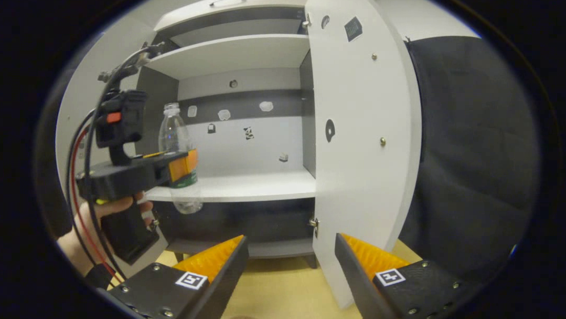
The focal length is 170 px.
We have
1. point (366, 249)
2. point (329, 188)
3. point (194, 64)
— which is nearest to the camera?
point (366, 249)

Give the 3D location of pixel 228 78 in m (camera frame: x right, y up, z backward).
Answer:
(-0.205, 0.345, -0.537)

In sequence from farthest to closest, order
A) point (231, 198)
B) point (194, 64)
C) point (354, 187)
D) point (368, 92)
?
point (194, 64) → point (231, 198) → point (354, 187) → point (368, 92)

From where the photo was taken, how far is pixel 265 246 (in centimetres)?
41.7

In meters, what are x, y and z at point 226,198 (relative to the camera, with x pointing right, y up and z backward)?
(-0.124, -0.097, -0.345)

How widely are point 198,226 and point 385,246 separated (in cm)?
57.6

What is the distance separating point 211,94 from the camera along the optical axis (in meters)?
0.53

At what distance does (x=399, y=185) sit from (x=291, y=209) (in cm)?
55.1

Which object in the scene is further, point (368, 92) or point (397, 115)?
point (368, 92)

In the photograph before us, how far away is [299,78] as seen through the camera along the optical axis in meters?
0.57

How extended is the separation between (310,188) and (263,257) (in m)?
0.26

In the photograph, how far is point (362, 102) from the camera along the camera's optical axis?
0.16 m

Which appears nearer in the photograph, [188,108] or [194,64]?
[194,64]

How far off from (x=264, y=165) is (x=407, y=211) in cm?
52.0

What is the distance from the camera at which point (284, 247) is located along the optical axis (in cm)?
41.6

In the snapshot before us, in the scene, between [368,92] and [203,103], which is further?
[203,103]

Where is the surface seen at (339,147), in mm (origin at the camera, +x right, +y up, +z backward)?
(84, 20, -240)

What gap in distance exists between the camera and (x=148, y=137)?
1.190 ft

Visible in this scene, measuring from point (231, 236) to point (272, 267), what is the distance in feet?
0.57

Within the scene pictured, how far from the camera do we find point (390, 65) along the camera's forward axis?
101mm

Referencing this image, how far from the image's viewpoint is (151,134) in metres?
0.38

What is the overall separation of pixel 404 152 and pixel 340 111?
0.14 m

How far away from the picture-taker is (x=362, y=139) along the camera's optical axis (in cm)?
17.3
